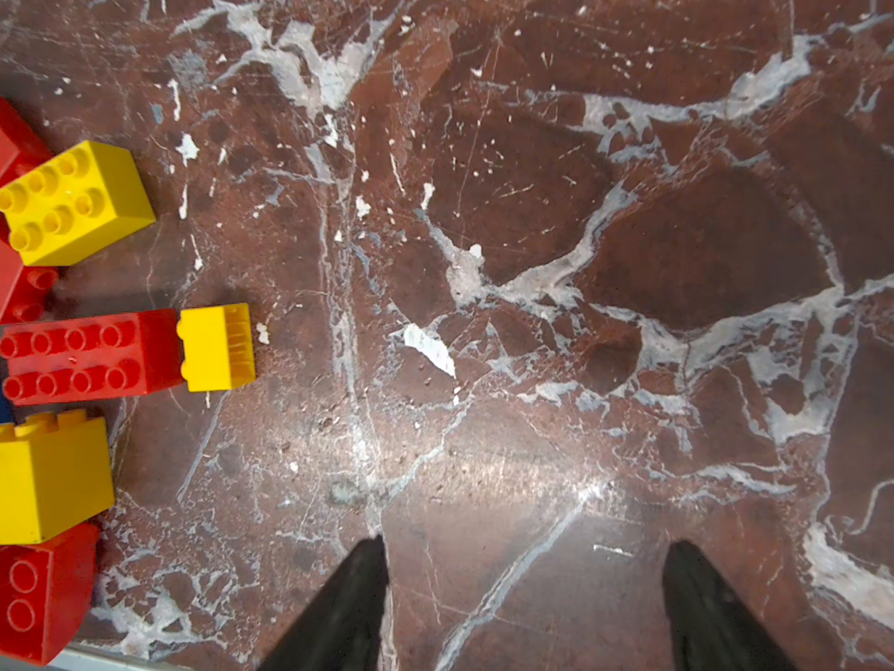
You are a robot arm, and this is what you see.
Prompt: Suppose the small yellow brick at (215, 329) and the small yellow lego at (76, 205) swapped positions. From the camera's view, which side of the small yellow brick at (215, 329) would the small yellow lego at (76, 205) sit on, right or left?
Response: right

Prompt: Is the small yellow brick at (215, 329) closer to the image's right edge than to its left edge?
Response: no

